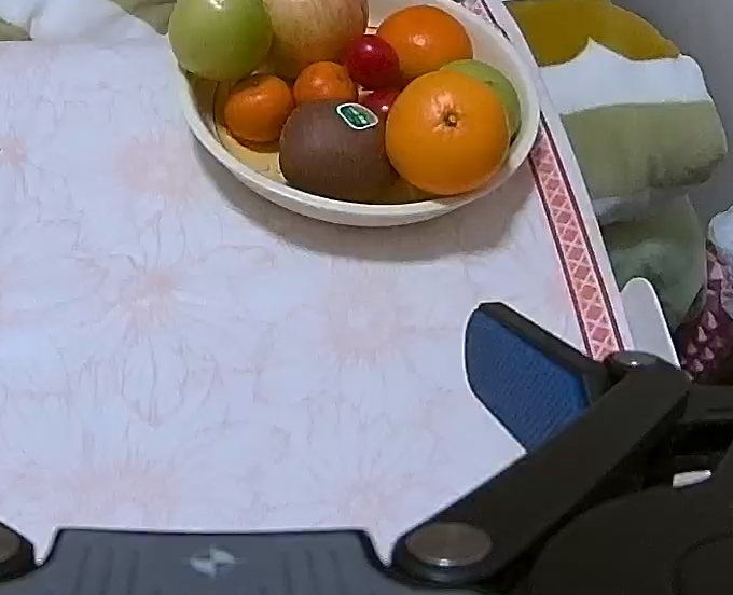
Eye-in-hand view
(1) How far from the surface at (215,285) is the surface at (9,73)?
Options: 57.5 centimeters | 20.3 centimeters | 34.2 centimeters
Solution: 20.3 centimeters
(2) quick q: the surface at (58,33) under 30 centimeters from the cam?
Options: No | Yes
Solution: No
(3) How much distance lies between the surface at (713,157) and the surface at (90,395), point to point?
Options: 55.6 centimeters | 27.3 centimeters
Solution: 55.6 centimeters
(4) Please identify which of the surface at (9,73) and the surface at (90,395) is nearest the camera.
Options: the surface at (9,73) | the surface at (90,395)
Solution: the surface at (90,395)
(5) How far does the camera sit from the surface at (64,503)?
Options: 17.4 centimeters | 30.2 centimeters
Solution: 30.2 centimeters
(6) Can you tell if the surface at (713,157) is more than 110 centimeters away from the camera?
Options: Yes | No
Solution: No
